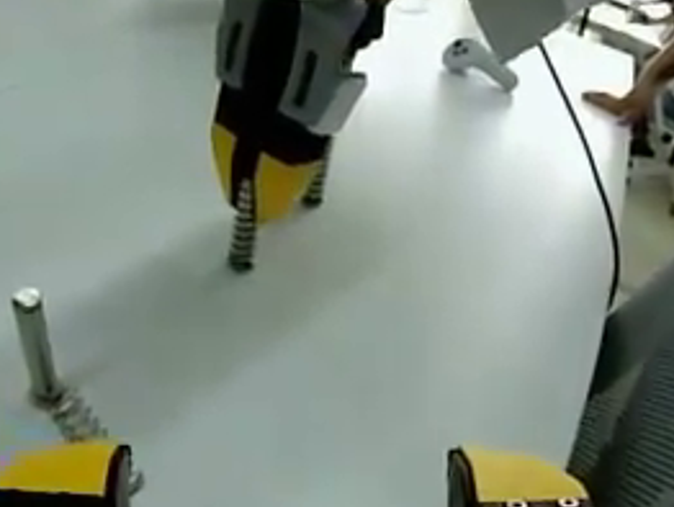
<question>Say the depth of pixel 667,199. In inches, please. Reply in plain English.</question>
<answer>The camera is 109.1 in from pixel 667,199.</answer>
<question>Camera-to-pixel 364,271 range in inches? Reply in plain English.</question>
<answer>13.2 in, roughly.</answer>
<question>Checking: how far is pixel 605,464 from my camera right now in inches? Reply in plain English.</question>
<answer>Maybe 10.0 in.</answer>
